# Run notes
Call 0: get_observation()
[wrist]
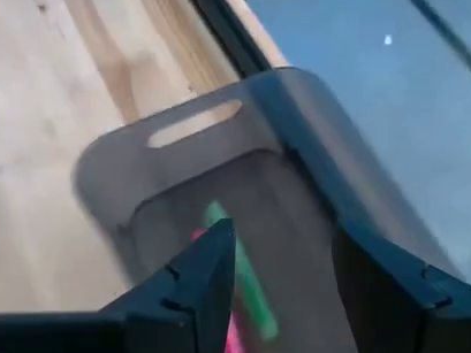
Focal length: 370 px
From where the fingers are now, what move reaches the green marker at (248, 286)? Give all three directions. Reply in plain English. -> 14 mm left, 91 mm down and 91 mm forward from the fingertips.
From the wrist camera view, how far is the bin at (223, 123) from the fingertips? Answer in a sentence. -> The bin at (223, 123) is 179 mm away.
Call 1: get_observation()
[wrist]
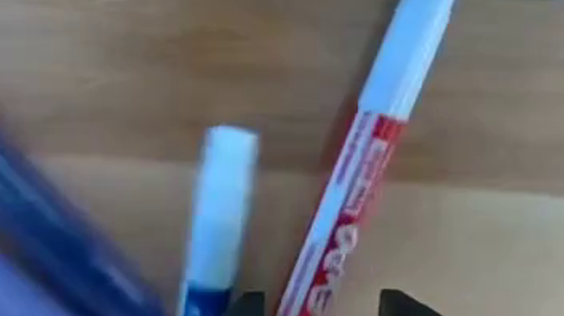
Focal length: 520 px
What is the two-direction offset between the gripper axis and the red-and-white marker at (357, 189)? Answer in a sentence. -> Adjust 6 mm right and 25 mm up.
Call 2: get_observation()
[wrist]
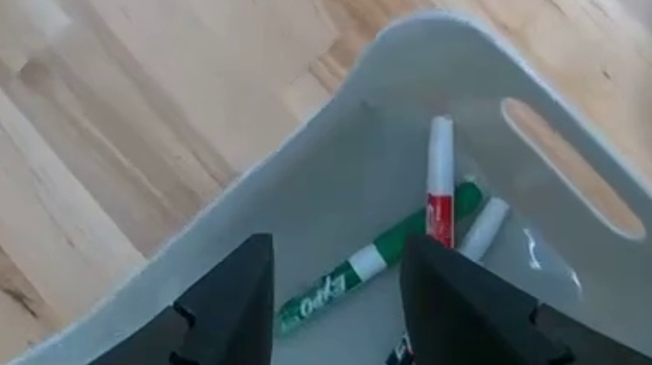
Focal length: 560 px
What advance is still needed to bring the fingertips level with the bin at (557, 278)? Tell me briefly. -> The bin at (557, 278): 94 mm.
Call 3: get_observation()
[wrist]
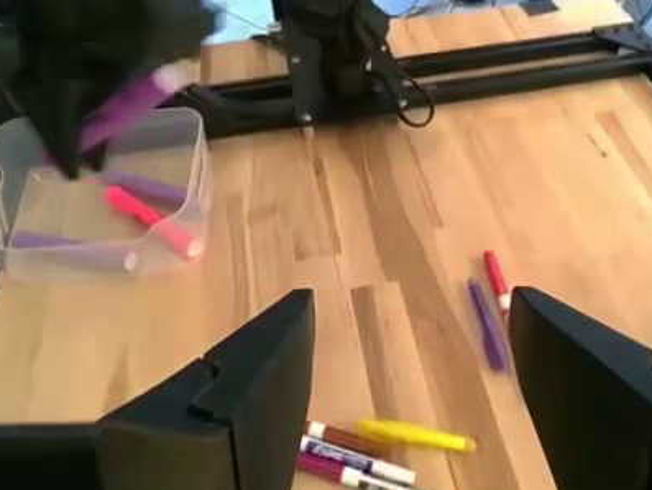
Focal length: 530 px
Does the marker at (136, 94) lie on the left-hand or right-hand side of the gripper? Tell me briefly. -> Left.
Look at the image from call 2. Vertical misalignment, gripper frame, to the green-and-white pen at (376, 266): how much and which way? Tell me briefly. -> A correction of 63 mm down.
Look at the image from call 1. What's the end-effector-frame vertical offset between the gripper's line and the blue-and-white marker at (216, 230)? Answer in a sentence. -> The blue-and-white marker at (216, 230) is 18 mm up.
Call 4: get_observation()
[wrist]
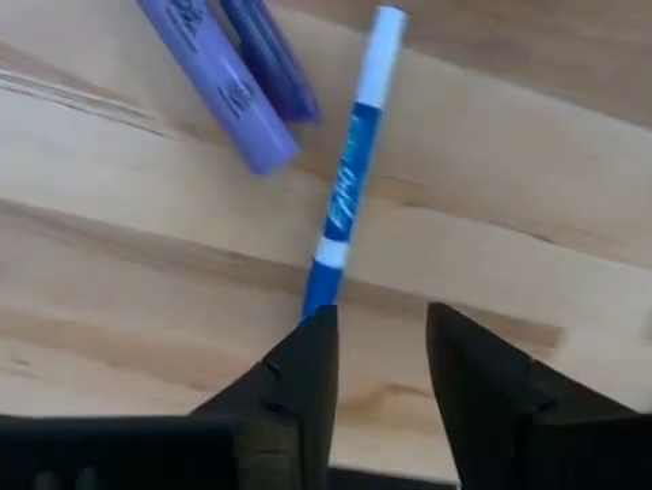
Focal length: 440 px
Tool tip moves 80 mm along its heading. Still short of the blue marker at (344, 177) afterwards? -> no
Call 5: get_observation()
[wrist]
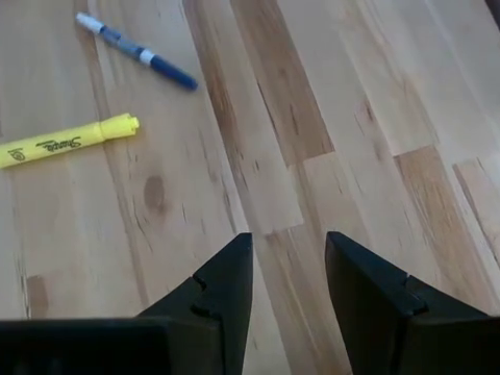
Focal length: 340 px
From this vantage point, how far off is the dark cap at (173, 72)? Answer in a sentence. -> I'd estimate 295 mm.
